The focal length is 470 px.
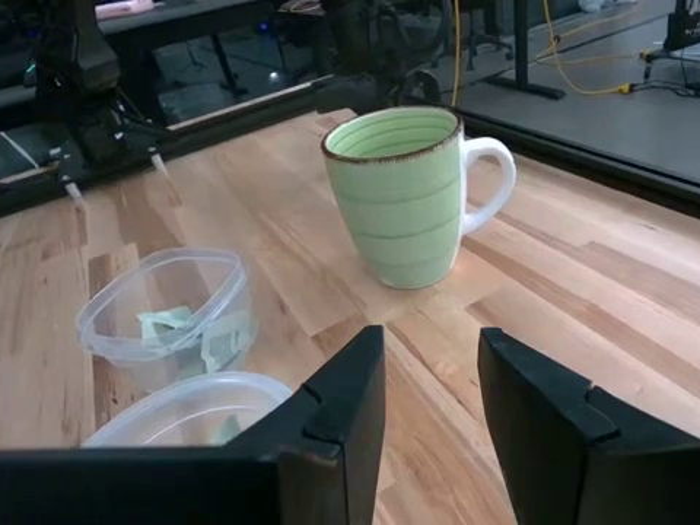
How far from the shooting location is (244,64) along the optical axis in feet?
11.86

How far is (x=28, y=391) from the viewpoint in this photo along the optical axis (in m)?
0.33

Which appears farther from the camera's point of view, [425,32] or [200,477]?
[425,32]

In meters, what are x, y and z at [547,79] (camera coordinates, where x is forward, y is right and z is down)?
(3.486, 1.517, -1.404)

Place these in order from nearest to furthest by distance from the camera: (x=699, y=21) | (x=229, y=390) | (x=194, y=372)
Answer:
(x=229, y=390)
(x=194, y=372)
(x=699, y=21)

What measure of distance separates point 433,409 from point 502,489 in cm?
5.3

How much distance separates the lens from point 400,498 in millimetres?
205

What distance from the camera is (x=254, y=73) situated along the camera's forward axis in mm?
3605

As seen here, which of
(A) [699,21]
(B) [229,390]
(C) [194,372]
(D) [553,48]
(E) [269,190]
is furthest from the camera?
(D) [553,48]

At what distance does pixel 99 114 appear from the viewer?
631 mm

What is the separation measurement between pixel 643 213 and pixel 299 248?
0.27 metres

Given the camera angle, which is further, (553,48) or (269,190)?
(553,48)

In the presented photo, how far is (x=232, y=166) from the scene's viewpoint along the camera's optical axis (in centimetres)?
60.0

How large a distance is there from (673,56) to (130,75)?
357.7 centimetres

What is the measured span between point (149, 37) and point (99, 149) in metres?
0.58

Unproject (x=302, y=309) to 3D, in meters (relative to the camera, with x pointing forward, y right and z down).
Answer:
(0.331, -0.032, 0.033)

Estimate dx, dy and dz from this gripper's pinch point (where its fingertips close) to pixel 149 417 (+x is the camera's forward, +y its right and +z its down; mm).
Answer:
(104, -107, 48)

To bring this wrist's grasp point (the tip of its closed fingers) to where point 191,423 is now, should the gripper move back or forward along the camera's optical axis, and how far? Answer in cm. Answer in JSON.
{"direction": "forward", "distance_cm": 11.1}

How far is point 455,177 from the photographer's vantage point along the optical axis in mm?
284

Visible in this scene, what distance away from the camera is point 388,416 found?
242mm

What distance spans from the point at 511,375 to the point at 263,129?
67.5 cm

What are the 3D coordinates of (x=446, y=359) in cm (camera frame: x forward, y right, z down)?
(26.4, 5.6, 5.5)

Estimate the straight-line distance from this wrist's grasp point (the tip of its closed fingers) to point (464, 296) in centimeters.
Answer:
20.5

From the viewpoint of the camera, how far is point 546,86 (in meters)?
3.36

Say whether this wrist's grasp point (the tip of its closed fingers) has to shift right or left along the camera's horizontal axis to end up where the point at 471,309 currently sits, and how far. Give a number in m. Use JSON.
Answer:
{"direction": "right", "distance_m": 0.057}

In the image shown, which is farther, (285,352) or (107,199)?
(107,199)

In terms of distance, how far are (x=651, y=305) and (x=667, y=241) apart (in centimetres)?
7.1
